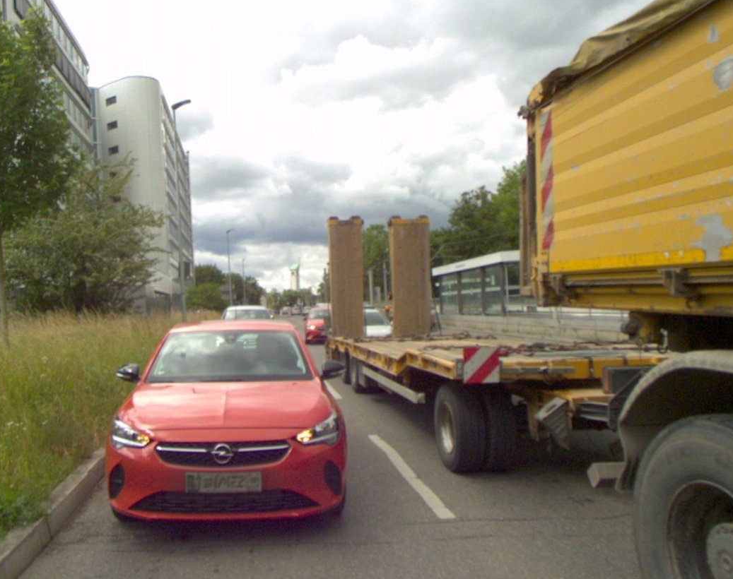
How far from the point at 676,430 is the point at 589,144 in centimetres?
131

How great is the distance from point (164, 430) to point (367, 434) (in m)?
4.43

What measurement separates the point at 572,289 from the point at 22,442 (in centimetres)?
524

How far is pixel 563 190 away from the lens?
3.43 m

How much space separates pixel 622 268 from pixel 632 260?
8cm

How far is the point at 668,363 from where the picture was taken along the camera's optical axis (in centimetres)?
312

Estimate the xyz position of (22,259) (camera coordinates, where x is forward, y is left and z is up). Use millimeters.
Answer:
(16912, 9800, 862)

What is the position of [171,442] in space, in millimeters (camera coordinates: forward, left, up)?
(3999, 1281, -998)

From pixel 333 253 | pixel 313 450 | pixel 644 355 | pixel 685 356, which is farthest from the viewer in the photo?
pixel 333 253

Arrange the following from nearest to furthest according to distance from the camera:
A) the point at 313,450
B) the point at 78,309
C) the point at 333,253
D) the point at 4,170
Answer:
the point at 313,450 < the point at 4,170 < the point at 333,253 < the point at 78,309

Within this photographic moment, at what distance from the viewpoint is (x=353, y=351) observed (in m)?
10.9

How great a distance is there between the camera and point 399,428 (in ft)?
28.8

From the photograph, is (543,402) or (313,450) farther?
(543,402)

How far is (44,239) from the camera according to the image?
18051 mm

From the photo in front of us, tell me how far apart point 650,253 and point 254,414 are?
9.03ft

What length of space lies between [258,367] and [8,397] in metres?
2.94

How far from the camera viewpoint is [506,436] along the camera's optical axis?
5.60 m

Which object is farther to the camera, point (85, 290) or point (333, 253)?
point (85, 290)

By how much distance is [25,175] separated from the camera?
10.1 m

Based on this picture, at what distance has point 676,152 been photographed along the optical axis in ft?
8.37

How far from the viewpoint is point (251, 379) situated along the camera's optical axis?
5.97 meters

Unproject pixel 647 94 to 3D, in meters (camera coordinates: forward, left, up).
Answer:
(2.73, -1.05, 0.74)

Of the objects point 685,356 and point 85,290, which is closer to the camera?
point 685,356
